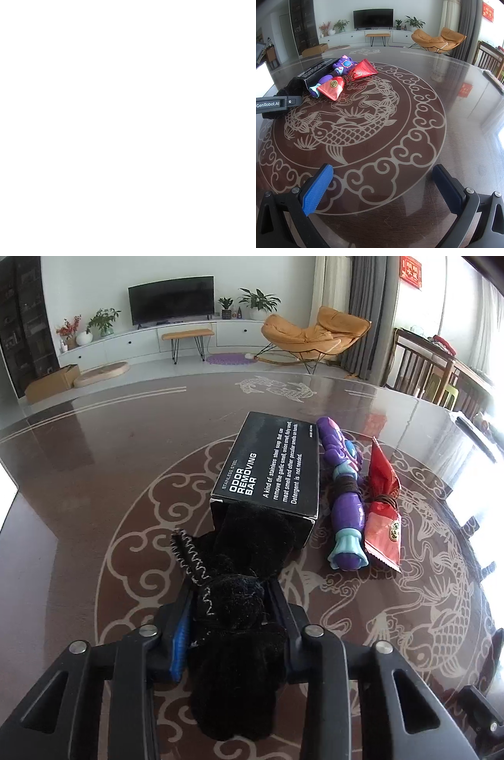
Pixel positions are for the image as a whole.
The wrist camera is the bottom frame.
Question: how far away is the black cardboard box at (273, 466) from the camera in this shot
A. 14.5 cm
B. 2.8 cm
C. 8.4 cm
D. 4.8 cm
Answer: A

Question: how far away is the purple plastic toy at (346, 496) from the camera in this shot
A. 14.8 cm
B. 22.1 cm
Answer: A

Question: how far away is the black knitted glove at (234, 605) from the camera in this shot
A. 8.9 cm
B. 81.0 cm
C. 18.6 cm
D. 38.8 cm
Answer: A

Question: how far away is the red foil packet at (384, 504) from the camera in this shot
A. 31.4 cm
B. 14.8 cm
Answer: B

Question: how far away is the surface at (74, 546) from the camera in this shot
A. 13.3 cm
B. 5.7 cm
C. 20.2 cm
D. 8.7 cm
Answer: A

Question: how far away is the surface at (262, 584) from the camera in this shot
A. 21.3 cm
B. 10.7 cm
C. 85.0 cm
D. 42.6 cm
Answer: B

